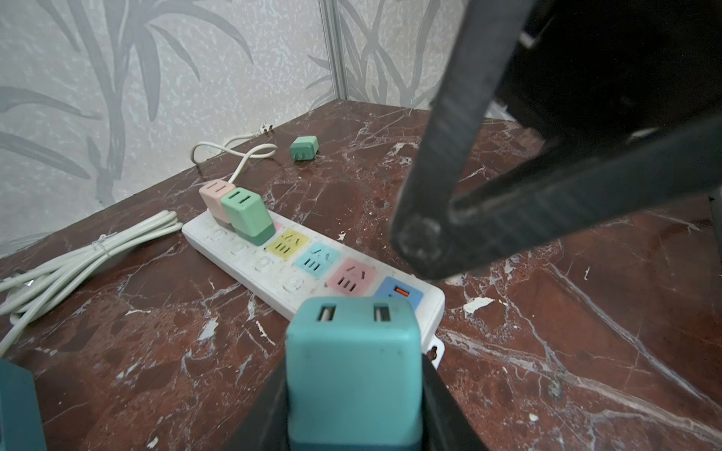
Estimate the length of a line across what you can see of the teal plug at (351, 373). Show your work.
Actual span ≈ 3.9 cm
Endpoints: (286, 373), (421, 373)
Span in pixels = 421 - 286 = 135 px
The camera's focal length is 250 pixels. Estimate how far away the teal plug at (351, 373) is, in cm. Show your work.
Distance = focal length · actual span / span in pixels = 250 · 3.9 / 135 = 7.2 cm
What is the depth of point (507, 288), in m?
0.23
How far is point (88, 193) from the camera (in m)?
0.44
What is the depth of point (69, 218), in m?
0.43
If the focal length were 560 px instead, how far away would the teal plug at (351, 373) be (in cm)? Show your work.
Distance = focal length · actual span / span in pixels = 560 · 3.9 / 135 = 16.2 cm
